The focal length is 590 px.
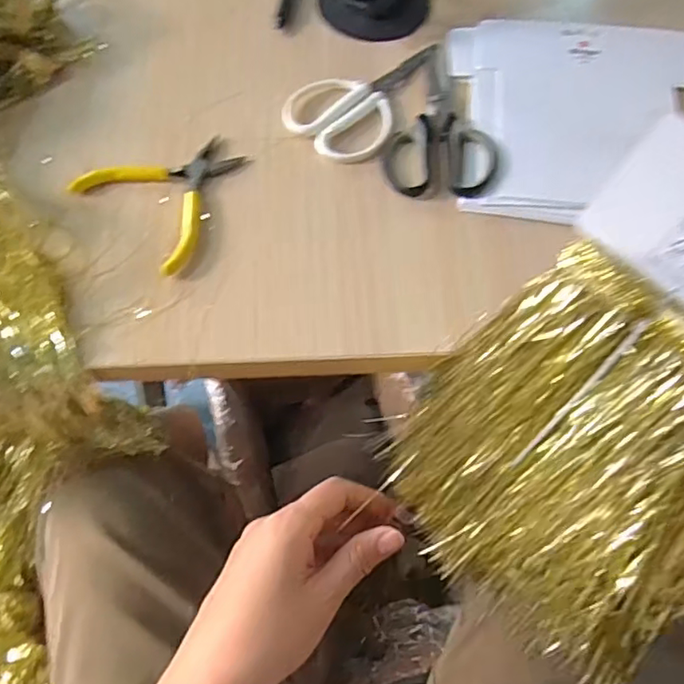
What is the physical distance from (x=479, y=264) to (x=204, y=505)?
30.1cm

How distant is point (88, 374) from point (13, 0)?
30.0cm

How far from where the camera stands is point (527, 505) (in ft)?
0.96

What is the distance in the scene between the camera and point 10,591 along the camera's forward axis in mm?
584

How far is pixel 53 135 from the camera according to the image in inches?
17.03

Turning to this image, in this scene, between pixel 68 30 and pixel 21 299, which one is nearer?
pixel 21 299

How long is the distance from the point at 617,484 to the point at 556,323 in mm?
79

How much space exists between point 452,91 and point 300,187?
145mm

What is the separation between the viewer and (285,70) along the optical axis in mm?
471

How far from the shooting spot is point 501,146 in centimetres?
41.6

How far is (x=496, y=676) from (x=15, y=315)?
444mm

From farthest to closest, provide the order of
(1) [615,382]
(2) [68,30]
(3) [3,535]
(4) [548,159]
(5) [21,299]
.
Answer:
(3) [3,535] > (2) [68,30] > (4) [548,159] > (5) [21,299] > (1) [615,382]

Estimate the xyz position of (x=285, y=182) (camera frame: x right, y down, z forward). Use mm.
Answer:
(-40, -113, 415)

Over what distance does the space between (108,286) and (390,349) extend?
18.6cm

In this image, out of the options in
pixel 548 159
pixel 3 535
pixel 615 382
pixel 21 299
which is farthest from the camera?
pixel 3 535

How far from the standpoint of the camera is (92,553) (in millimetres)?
480

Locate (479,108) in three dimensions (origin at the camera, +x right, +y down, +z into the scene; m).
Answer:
(0.103, -0.176, 0.440)

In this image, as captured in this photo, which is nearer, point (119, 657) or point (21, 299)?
point (21, 299)

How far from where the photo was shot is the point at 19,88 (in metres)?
0.44

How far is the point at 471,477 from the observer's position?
1.016 ft

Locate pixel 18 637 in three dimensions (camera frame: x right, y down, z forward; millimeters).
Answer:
(-325, 297, 588)

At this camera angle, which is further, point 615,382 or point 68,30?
point 68,30

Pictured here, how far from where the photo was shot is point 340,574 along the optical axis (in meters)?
0.33
